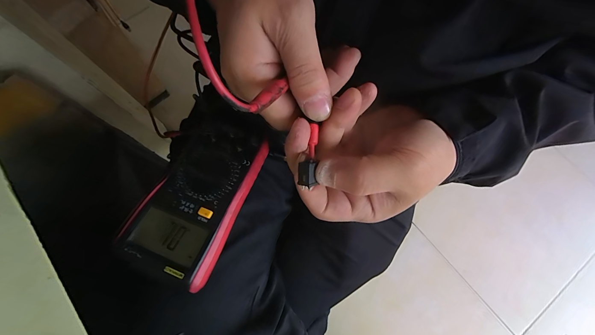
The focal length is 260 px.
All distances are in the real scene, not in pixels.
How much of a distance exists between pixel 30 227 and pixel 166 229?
0.298 ft

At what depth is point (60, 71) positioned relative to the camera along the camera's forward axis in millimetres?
434

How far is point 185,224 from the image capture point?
0.803ft

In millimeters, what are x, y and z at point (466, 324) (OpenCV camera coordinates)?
(491, 456, 763)

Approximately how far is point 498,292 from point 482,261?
9.3 cm

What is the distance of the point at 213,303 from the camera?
0.24 m

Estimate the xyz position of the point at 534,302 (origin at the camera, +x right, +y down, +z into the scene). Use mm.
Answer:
(709, 406, 788)

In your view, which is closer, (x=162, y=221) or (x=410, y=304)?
(x=162, y=221)

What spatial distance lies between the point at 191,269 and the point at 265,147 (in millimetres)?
141

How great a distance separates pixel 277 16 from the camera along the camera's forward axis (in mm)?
140

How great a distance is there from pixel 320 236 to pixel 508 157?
223mm

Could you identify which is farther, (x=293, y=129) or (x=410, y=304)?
(x=410, y=304)

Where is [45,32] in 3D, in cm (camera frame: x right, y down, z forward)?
(-45.1, -24.2, 47.0)

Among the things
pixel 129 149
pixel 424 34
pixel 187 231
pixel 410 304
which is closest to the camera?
pixel 424 34

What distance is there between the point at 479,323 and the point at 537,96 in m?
0.85

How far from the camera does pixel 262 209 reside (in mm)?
307

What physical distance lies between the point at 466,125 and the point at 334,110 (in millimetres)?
89

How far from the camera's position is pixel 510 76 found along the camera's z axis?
0.19 metres

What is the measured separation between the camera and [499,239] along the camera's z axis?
0.85 meters

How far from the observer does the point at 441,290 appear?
0.80 m

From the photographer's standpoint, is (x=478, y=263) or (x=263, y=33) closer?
(x=263, y=33)

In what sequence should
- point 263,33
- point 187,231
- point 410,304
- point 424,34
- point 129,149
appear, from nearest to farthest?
1. point 263,33
2. point 424,34
3. point 187,231
4. point 129,149
5. point 410,304

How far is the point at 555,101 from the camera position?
191 mm
